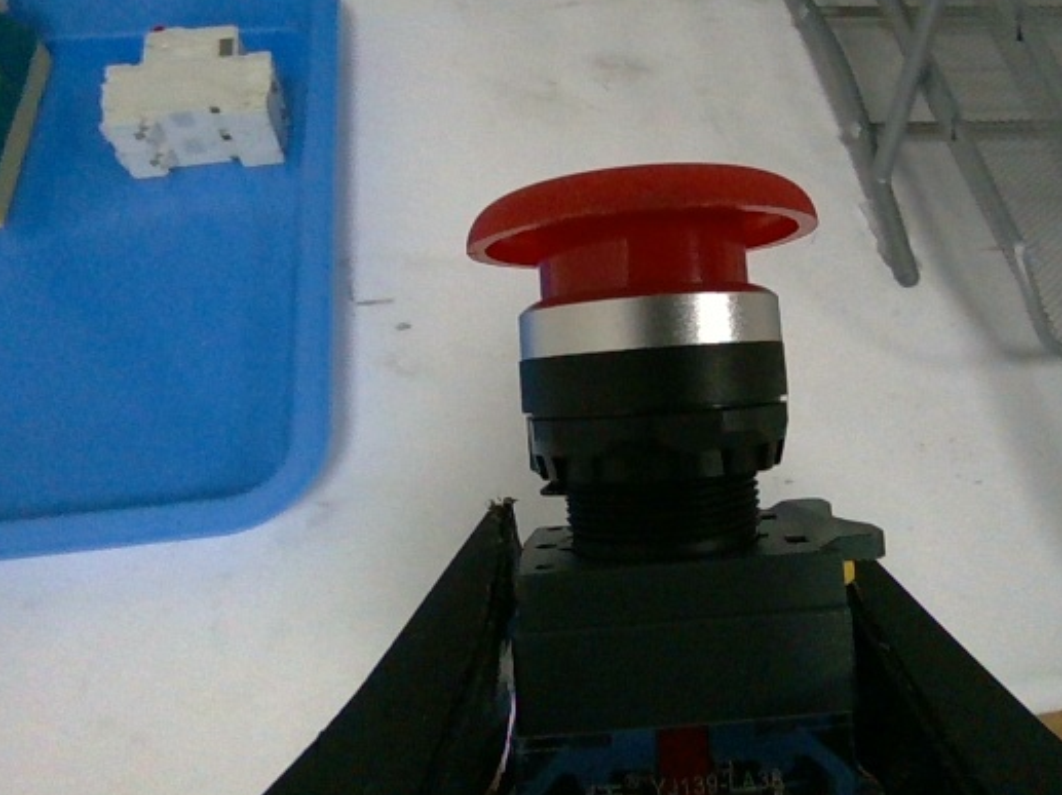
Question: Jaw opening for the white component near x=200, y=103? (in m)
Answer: Around 0.080 m across.

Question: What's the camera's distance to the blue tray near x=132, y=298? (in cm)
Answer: I'd say 37.1 cm.

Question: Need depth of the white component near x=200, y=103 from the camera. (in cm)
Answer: I'd estimate 38.8 cm.

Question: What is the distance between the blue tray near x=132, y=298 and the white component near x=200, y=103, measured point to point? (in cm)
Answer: Close to 9.8 cm.

